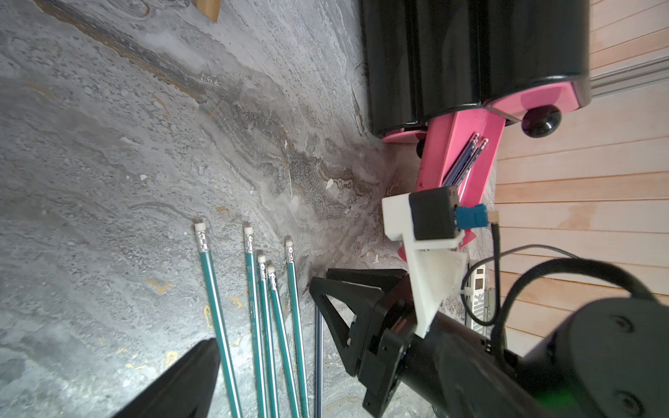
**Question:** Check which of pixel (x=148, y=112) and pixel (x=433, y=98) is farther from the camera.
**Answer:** Farther: pixel (x=433, y=98)

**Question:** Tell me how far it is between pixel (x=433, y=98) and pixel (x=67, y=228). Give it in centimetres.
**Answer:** Roughly 28.3 cm.

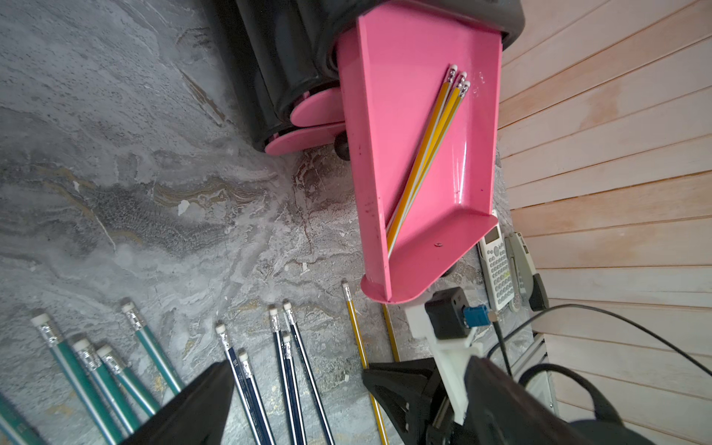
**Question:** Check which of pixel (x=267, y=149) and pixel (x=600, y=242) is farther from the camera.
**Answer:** Farther: pixel (x=600, y=242)

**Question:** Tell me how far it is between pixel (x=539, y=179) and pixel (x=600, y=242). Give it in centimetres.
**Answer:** Roughly 16.2 cm.

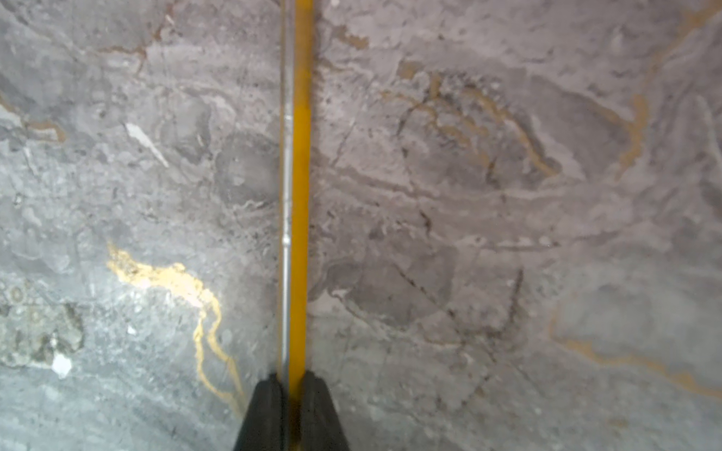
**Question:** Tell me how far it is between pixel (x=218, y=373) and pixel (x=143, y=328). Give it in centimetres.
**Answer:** Roughly 2.4 cm.

